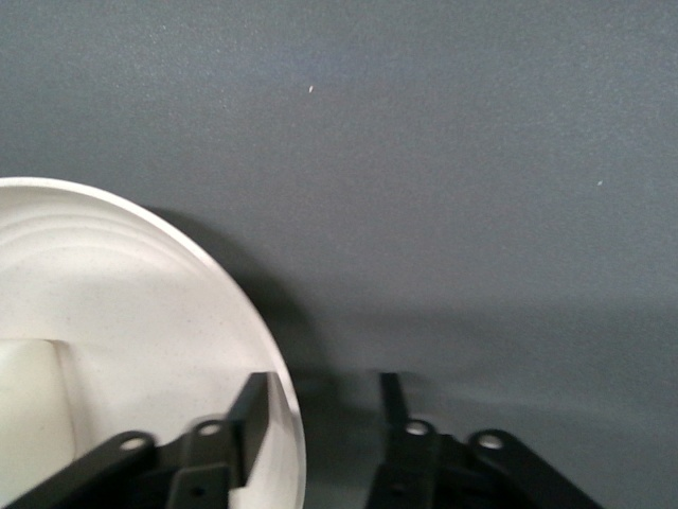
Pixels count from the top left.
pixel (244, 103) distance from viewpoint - 155 millimeters.
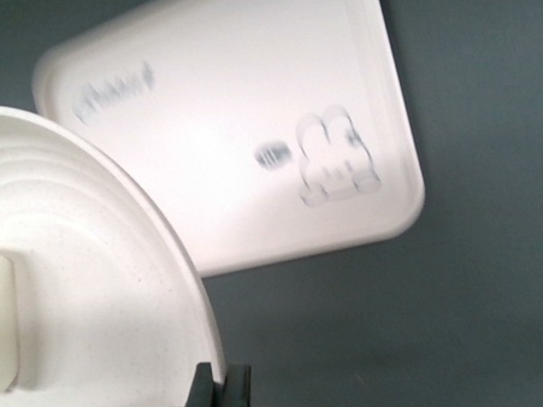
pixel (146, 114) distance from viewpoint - 396 millimeters.
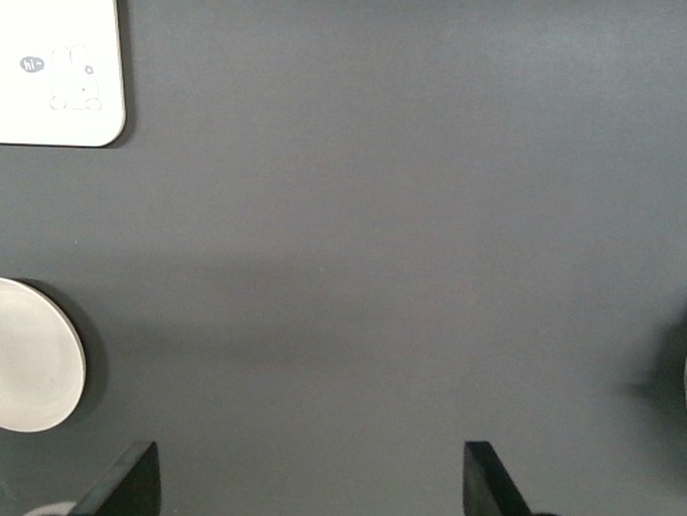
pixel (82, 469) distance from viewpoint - 658 millimeters.
